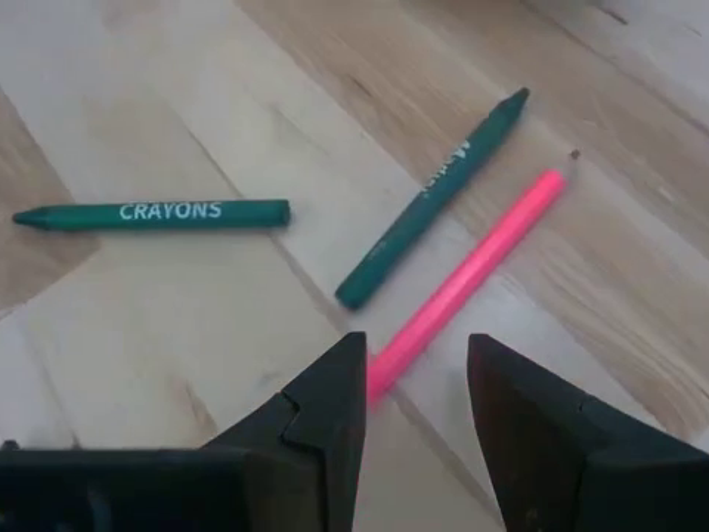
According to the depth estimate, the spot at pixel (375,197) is 5.8 inches from the camera.
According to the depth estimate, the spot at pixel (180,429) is 5.0 inches from the camera.
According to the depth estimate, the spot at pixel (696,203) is 5.3 inches from the camera.
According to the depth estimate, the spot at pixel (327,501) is 2.4 inches from the camera.
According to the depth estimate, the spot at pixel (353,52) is 6.6 inches from the camera.
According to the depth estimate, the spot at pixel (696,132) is 5.6 inches from the camera.
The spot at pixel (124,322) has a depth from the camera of 5.6 inches.
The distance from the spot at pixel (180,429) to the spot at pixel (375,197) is 3.3 inches.
